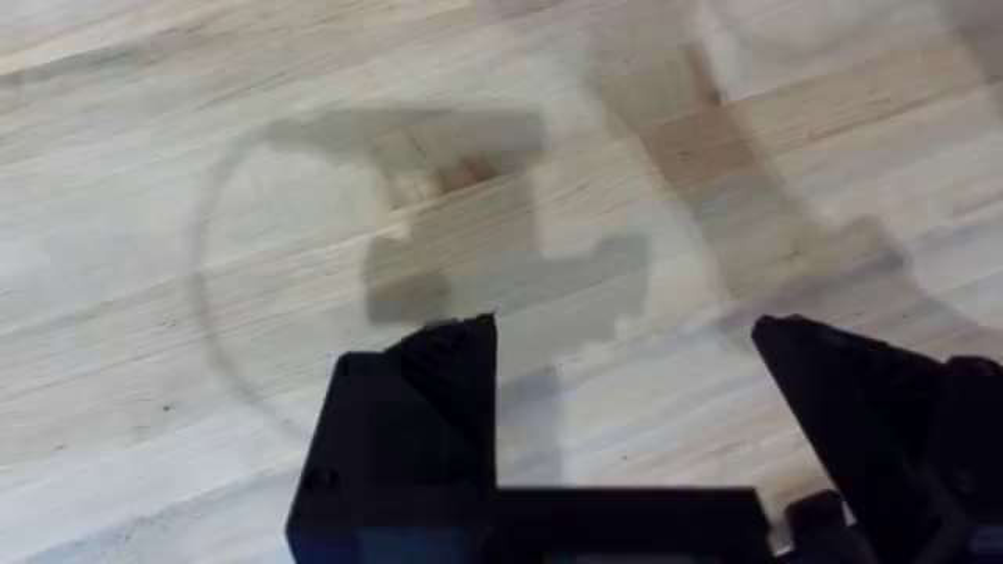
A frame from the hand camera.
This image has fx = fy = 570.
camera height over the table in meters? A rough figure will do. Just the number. 0.38
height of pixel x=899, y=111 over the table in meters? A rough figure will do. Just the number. 0.00
